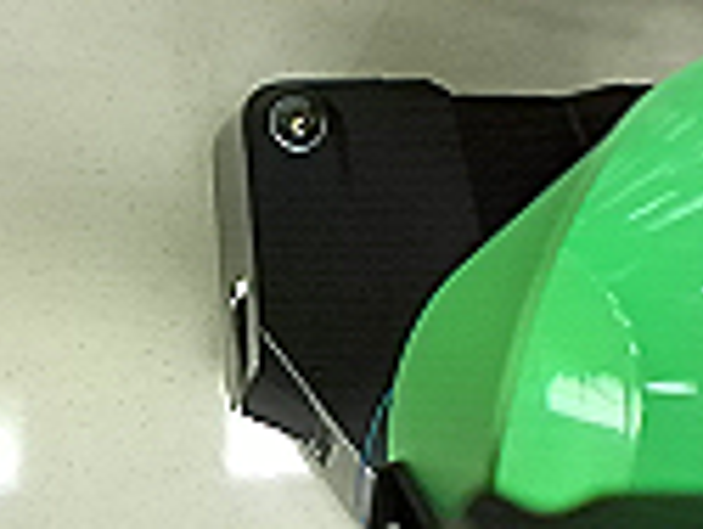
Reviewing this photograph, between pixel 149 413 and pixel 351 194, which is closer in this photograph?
pixel 351 194

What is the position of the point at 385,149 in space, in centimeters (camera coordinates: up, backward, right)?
(11.7, -51.9, 3.3)

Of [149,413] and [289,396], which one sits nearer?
[289,396]

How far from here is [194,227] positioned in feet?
2.416

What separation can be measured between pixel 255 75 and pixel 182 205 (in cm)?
24.3

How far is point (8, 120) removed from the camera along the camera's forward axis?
0.694 meters

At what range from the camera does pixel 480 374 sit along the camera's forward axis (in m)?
0.122

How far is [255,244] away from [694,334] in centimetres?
34.9

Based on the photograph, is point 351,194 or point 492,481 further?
point 351,194

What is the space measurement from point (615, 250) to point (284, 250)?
316mm

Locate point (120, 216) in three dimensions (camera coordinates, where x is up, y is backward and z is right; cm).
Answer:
(6.9, -71.3, -33.1)

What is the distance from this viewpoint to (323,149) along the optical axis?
50.2cm

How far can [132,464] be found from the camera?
68.9 cm

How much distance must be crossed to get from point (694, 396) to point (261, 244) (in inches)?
13.74

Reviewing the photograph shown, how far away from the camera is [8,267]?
0.667m

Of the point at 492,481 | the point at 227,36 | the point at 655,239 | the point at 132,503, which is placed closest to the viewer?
the point at 492,481

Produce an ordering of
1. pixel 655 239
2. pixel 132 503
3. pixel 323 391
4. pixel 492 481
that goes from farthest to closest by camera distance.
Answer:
pixel 132 503 > pixel 323 391 > pixel 655 239 > pixel 492 481

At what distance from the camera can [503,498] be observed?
0.088 meters

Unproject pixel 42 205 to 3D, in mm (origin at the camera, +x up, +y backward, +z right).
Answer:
(83, -688, -432)

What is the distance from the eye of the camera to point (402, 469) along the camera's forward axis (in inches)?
5.32

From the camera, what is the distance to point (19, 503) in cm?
64.9

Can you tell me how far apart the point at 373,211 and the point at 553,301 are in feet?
1.049

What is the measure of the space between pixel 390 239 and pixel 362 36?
52.8 cm
